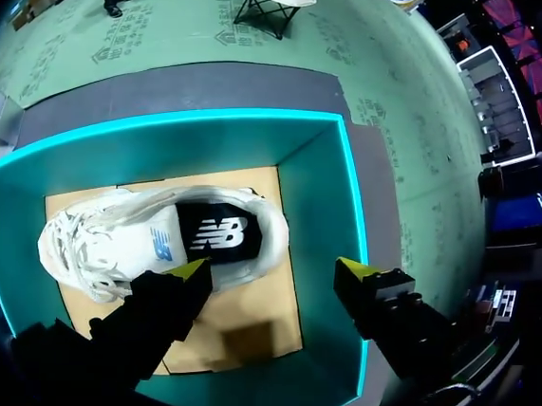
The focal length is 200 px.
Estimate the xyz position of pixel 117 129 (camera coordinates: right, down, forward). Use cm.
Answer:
(-9.1, -4.1, 8.7)

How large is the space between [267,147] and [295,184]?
5.8cm

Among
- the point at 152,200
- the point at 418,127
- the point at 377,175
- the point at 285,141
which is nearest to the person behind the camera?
the point at 152,200

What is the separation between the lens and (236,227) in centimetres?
19.3

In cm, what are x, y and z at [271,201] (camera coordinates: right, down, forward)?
(0.1, -0.2, 25.6)

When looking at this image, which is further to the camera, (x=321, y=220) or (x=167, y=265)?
(x=321, y=220)

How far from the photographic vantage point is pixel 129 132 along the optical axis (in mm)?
94

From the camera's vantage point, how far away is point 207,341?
215 millimetres

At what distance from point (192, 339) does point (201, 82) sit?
1.225 m

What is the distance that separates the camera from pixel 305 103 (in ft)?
4.029

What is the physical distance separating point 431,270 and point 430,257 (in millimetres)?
185

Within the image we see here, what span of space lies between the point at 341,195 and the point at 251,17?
1.859m

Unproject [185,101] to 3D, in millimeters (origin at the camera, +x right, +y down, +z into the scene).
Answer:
(-480, -555, 949)

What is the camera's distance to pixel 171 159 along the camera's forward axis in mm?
158

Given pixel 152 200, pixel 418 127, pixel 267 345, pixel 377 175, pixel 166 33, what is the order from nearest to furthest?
pixel 152 200 < pixel 267 345 < pixel 377 175 < pixel 166 33 < pixel 418 127

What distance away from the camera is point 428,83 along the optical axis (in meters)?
2.123

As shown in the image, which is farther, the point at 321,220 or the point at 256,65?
the point at 256,65

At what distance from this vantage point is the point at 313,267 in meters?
0.204

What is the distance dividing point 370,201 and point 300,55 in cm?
150.4

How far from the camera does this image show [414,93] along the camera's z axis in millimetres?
1849

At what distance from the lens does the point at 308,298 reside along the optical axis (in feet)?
0.736

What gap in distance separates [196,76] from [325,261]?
4.069ft

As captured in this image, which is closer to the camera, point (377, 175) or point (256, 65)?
point (377, 175)
